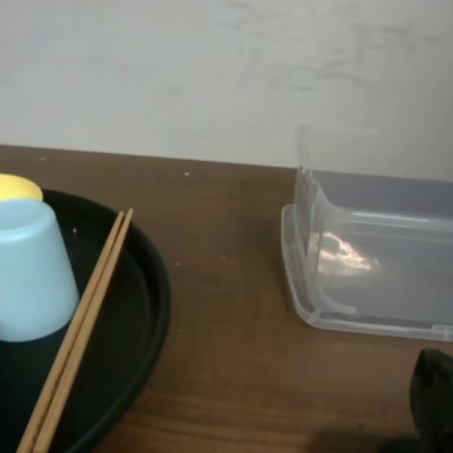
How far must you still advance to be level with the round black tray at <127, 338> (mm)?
183mm
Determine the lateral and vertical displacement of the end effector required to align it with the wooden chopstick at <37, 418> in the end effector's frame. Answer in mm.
left by 96mm and down by 147mm
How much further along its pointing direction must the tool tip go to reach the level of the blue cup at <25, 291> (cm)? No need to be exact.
18cm
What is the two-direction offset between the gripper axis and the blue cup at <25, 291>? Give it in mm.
left by 122mm and down by 107mm
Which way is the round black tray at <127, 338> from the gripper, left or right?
left
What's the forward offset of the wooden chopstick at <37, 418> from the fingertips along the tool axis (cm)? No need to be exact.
11cm
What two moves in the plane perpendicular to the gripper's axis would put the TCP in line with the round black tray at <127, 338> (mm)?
left by 55mm and down by 152mm
